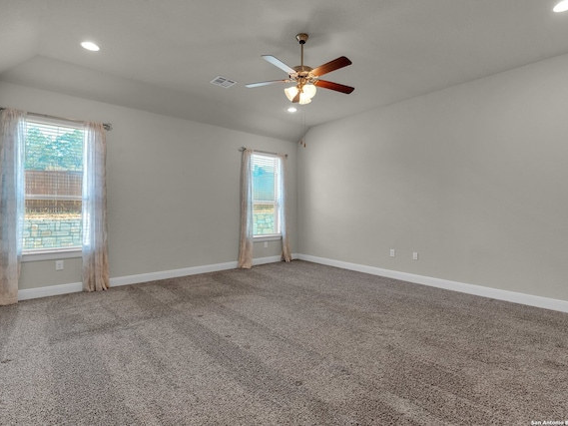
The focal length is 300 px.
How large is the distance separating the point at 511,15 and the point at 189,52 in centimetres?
321

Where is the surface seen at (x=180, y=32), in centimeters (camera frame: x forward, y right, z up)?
(301, -102, 179)

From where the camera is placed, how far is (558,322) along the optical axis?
2.91 m

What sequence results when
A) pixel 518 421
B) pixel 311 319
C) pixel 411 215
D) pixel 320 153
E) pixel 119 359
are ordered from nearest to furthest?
pixel 518 421, pixel 119 359, pixel 311 319, pixel 411 215, pixel 320 153

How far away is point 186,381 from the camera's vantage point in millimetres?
2012

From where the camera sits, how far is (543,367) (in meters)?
2.08

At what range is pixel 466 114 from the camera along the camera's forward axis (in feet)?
13.2

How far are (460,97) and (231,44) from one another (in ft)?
10.3

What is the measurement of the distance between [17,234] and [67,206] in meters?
0.64

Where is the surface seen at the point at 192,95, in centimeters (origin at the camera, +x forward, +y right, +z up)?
(467, -140, 181)

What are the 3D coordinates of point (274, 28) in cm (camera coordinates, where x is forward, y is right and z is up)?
(291, -9, 179)

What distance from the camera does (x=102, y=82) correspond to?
4.07 metres

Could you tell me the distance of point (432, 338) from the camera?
2.60m

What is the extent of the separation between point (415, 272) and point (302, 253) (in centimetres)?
263

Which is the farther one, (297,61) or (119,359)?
(297,61)

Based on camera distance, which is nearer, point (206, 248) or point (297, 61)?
point (297, 61)

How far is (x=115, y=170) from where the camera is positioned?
4559mm

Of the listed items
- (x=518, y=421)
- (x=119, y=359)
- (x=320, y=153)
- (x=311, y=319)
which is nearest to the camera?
(x=518, y=421)

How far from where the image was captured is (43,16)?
2801 mm

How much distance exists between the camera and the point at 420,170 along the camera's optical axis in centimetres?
456

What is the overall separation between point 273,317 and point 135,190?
3040 millimetres

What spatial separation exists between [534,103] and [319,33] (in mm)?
2713

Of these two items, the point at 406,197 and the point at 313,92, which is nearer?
the point at 313,92
